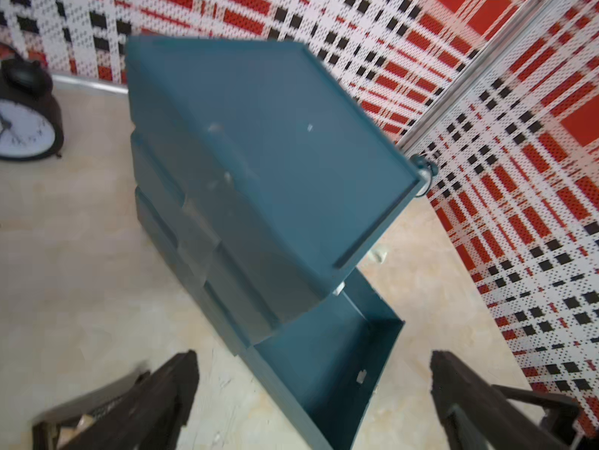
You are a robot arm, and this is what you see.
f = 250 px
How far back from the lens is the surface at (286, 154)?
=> 18.2 centimetres.
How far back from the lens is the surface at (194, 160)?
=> 17.1 centimetres.
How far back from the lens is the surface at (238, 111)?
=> 18.0 centimetres.
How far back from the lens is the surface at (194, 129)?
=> 16.0 centimetres.
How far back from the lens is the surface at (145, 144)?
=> 22.0 centimetres.
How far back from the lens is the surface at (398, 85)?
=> 63.5 centimetres.
